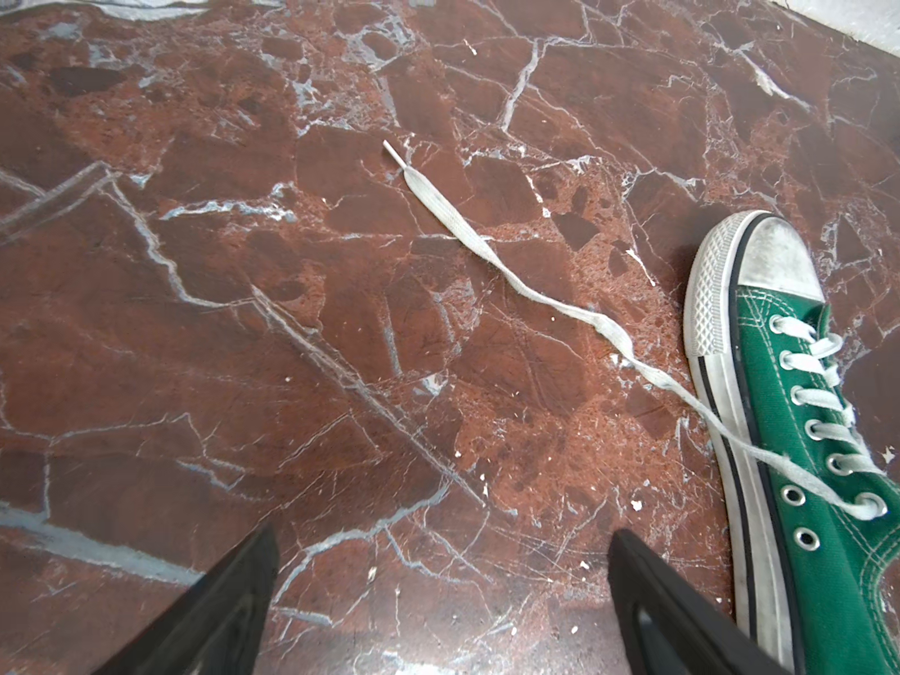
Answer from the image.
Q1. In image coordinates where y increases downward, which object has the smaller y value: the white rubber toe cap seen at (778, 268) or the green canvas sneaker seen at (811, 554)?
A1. the white rubber toe cap

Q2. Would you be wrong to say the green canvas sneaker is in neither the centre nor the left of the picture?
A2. no

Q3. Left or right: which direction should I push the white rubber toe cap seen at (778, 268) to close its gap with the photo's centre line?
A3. left

